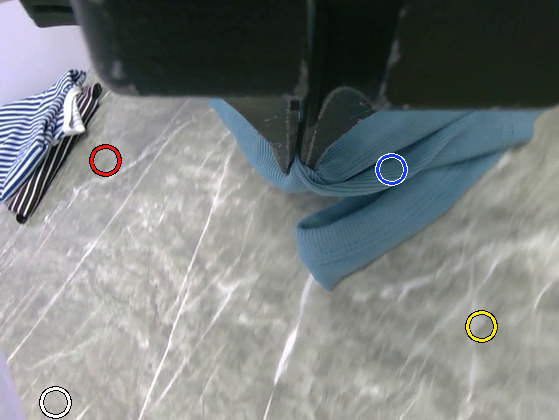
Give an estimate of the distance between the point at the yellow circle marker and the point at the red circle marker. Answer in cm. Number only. 43.9
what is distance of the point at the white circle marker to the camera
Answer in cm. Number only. 29.6
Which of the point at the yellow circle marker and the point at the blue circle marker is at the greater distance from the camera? point at the blue circle marker
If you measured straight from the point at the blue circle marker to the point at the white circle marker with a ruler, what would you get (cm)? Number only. 33.9
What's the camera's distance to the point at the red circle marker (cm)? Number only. 43.5
